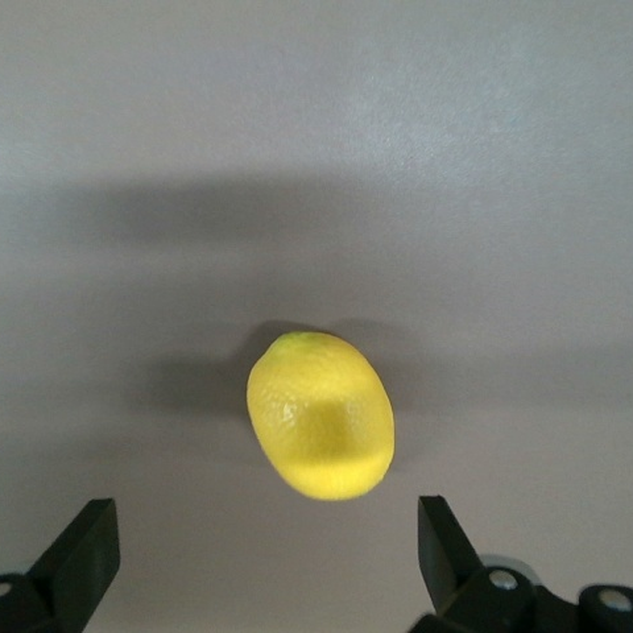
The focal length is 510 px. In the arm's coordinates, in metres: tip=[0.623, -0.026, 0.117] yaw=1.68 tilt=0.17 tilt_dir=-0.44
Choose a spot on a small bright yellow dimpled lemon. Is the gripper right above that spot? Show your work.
Small bright yellow dimpled lemon: pixel (318, 402)
Going straight down, the gripper lands at: (289, 418)
Gap right in the image ≈ 0.013 m
Gap up in the image ≈ 0.007 m
Image right, in the arm's axes = (cos(yaw), sin(yaw)) = (cos(1.68), sin(1.68)) = (-0.109, 0.994)
Image up, in the arm's axes = (-sin(yaw), cos(yaw)) = (-0.994, -0.109)
Move = gap right × image right + gap up × image up = 0.013 × (-0.109, 0.994) + 0.007 × (-0.994, -0.109) = (-0.008, 0.012) m
Target = tip + move = (0.623, -0.026) + (-0.008, 0.012) = (0.615, -0.014) m
Distance to move = √((-0.008)² + 0.012²) = 0.014 m
Lined up (within 0.02 m)? 0.014 < 0.02, so yes
